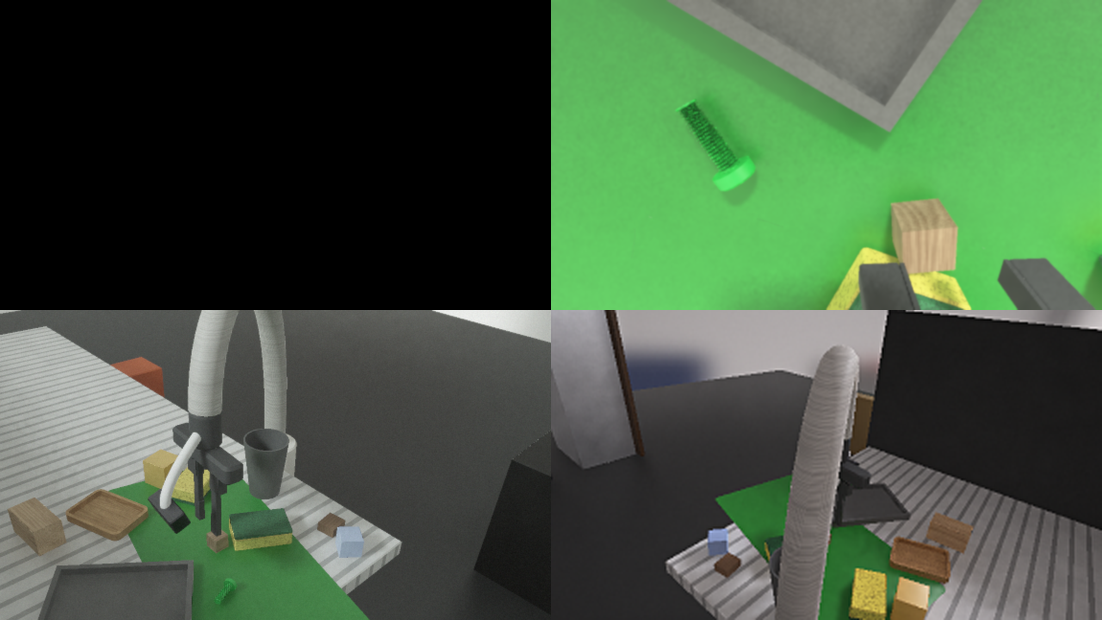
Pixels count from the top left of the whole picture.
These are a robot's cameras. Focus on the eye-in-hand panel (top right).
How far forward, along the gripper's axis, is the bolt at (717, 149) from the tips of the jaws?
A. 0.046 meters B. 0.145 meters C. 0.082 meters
A
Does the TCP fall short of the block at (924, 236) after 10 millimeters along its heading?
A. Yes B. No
A
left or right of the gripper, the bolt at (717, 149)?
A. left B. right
A
